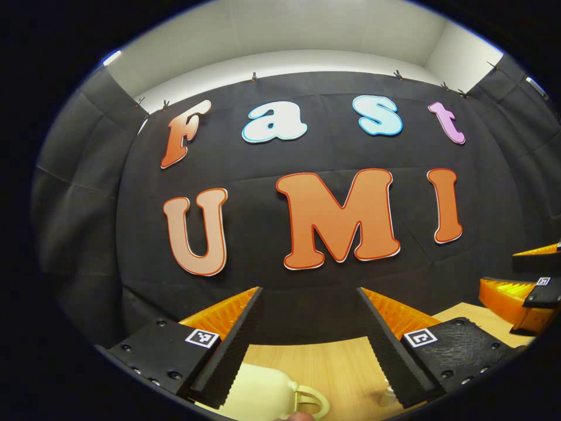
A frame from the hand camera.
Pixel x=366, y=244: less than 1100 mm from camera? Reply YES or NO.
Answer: YES
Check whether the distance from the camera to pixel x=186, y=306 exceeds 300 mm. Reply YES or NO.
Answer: YES
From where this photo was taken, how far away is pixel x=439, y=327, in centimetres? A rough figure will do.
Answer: That's 5 cm.
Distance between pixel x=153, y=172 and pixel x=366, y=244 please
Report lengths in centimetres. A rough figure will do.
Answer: Roughly 98 cm.
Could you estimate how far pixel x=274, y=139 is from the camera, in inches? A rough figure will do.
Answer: Estimated at 26 in.
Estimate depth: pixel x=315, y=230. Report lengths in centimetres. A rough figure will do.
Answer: About 58 cm.
